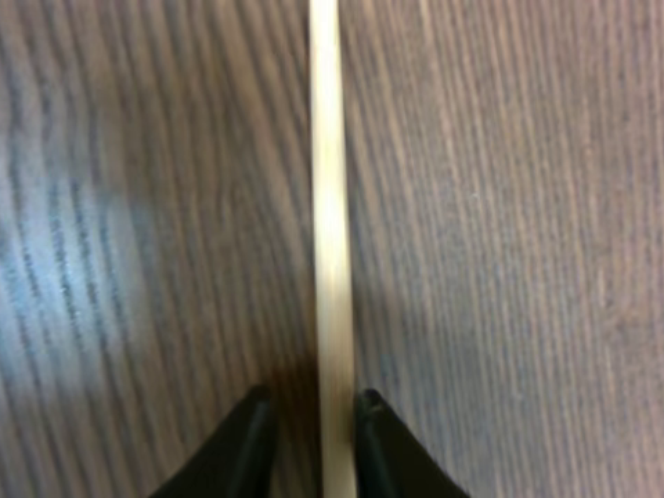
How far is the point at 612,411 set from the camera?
0.423 ft

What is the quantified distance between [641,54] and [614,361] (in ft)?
0.277

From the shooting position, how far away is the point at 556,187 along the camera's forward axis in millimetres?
118

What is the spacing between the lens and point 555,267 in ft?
0.392

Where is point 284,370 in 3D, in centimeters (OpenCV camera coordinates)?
(-1.0, 2.6, 9.8)

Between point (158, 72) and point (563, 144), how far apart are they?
99mm

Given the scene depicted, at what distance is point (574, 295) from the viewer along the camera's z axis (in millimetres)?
122

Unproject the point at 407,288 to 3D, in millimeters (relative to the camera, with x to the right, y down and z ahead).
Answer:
(18, 9, 106)

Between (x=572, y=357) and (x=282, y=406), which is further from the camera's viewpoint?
(x=572, y=357)

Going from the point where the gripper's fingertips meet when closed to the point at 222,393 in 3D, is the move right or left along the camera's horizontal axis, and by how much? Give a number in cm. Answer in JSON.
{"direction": "left", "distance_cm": 1.9}

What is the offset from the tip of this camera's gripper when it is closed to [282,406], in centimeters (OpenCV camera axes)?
(-0.6, 0.1, 0.3)

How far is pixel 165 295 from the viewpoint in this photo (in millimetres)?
89

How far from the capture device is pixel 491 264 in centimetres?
11.3

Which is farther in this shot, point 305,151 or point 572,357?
point 572,357

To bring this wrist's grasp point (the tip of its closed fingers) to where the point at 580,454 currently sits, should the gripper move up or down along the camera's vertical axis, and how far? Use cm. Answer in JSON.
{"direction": "down", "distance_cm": 2.3}

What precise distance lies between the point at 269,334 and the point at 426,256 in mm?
41

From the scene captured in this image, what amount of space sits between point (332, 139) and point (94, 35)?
0.050 m

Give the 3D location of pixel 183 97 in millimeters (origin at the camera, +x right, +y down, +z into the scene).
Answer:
(-30, -30, 88)

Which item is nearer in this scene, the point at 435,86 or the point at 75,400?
the point at 75,400

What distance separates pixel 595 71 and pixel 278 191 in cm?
9.1

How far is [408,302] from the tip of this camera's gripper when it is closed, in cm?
3.3

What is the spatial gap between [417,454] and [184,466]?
0.033 m

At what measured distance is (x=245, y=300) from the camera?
94 mm

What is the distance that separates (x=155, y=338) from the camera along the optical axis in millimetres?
89

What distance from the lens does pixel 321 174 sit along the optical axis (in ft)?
0.319
